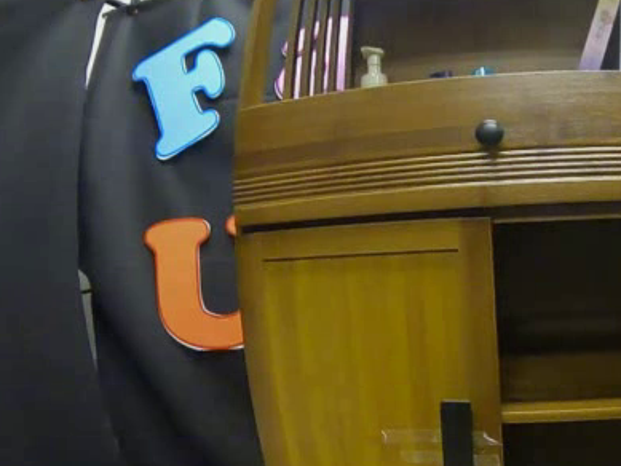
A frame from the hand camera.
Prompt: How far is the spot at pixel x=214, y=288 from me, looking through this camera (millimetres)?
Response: Around 990 millimetres.

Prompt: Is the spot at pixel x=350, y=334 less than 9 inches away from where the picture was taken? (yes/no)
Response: No.

